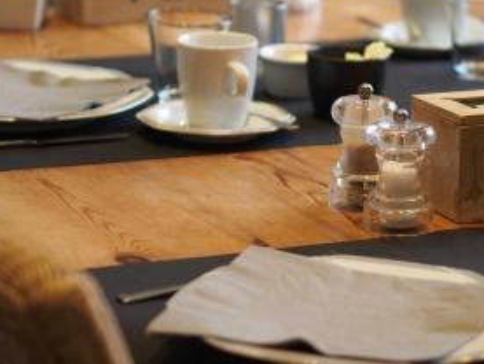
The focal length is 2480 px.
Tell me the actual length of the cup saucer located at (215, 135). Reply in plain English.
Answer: The estimated length of the cup saucer located at (215, 135) is 0.14 m.
